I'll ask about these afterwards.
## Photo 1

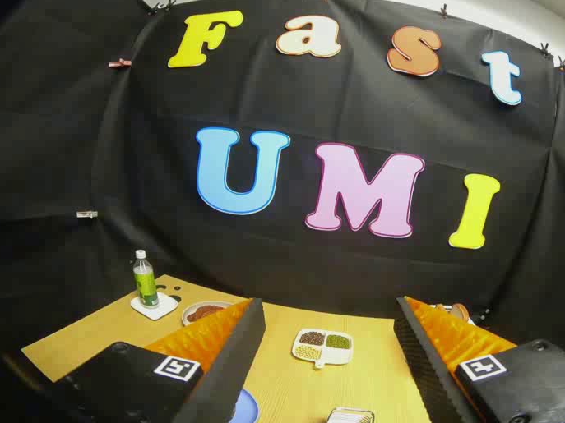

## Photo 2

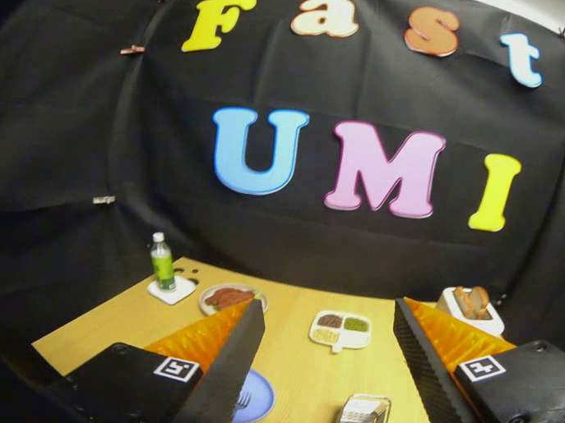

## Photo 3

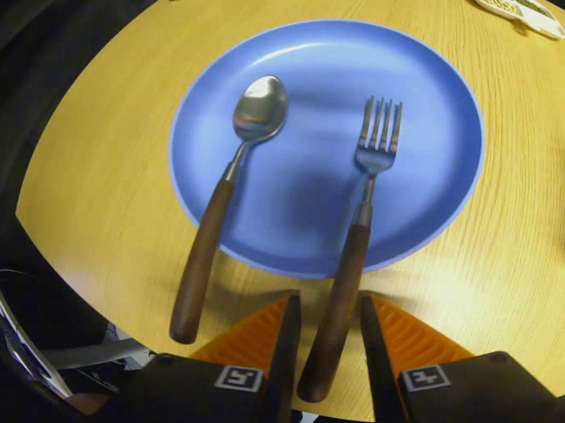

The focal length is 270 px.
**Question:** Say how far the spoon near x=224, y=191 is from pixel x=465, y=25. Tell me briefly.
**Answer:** ~32.1 cm

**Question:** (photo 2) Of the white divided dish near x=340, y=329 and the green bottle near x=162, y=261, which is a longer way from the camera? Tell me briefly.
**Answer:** The green bottle.

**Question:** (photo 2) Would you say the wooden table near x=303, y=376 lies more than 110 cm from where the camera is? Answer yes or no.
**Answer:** no

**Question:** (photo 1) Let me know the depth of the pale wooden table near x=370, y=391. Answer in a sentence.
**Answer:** I'd estimate 46.0 cm.

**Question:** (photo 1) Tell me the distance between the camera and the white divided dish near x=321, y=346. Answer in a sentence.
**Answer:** That's 65.2 cm.

